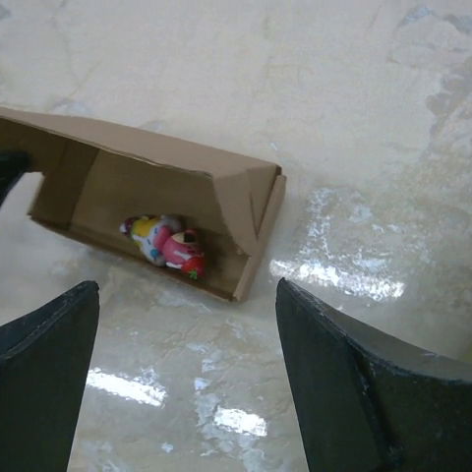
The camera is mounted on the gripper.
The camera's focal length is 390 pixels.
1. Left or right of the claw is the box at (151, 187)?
Left
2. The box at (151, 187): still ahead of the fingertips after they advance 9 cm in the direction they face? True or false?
True
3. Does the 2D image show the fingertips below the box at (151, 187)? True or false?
True
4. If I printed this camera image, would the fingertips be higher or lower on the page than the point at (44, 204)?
Lower
